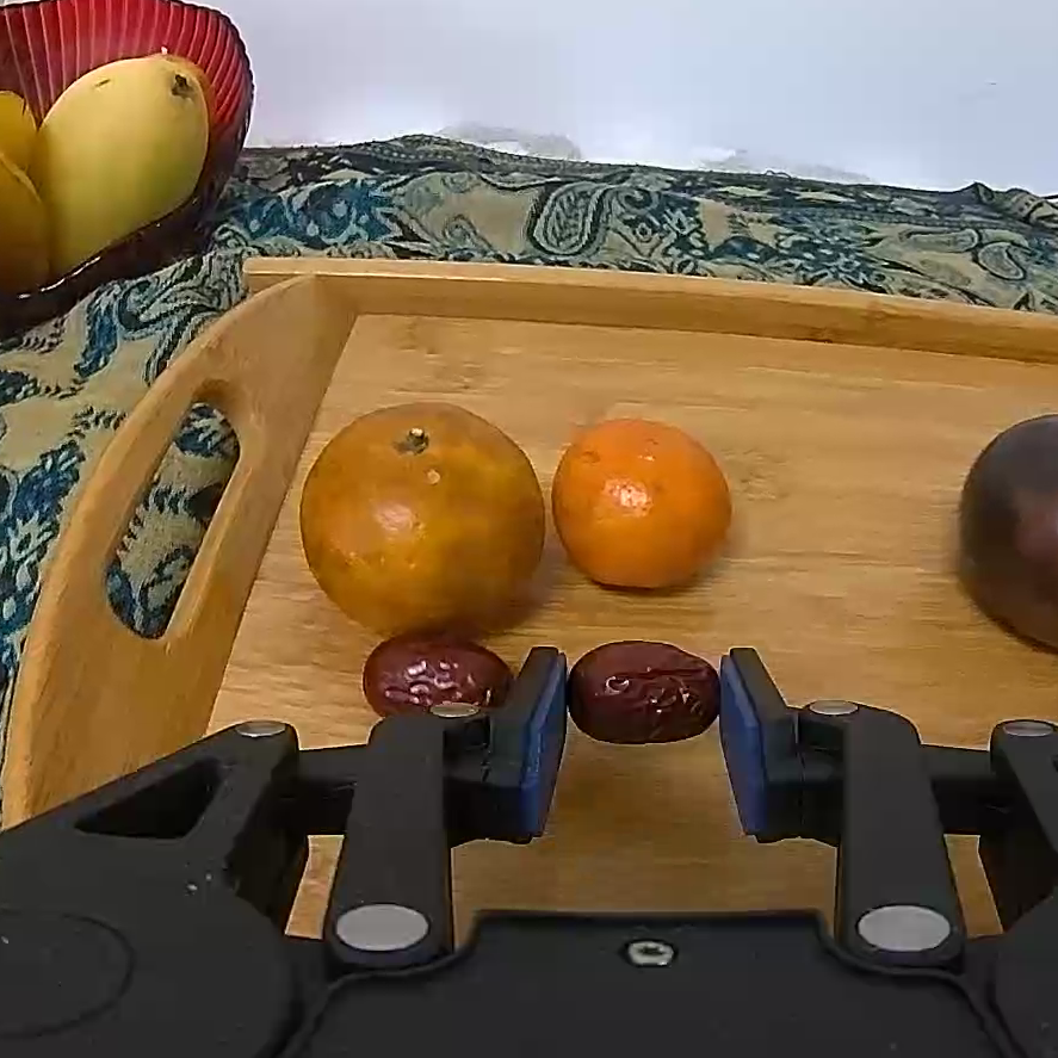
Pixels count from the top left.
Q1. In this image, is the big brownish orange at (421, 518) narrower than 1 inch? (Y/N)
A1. N

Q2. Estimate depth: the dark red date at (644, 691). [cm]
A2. about 14.0 centimeters

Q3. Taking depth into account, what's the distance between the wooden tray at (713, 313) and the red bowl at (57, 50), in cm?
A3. about 39.3 centimeters

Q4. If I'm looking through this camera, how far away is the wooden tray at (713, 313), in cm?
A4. about 30.6 centimeters

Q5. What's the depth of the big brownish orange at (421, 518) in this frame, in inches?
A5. about 6.7 inches

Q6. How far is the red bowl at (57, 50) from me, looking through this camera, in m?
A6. about 0.373 meters

